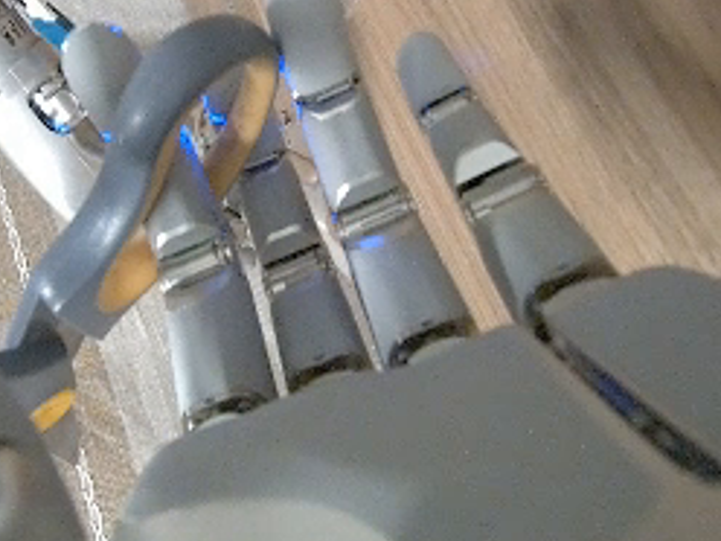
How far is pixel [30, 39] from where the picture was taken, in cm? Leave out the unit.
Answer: 26.3
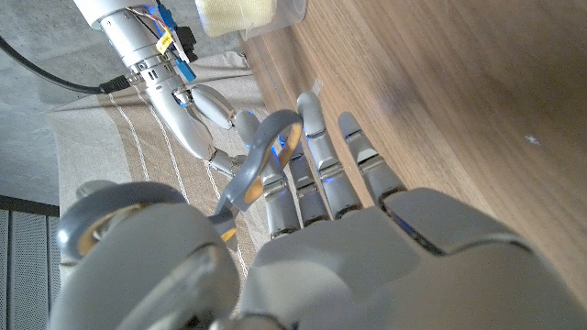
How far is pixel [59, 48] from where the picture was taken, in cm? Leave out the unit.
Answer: 73.4
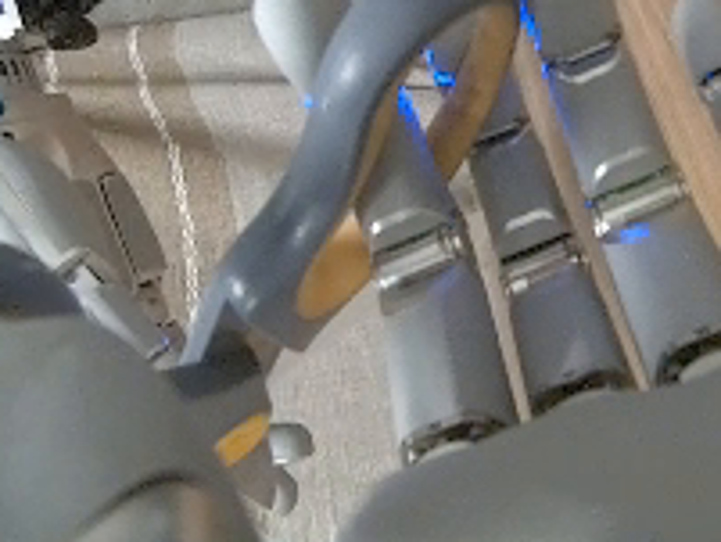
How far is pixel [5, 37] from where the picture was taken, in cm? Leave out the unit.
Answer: 32.4
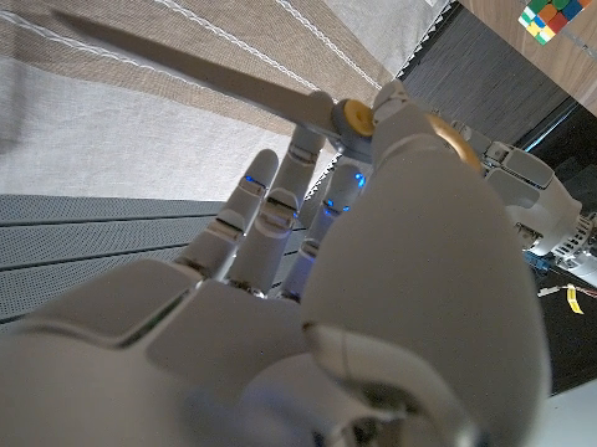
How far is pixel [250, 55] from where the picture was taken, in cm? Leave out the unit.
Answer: 64.4
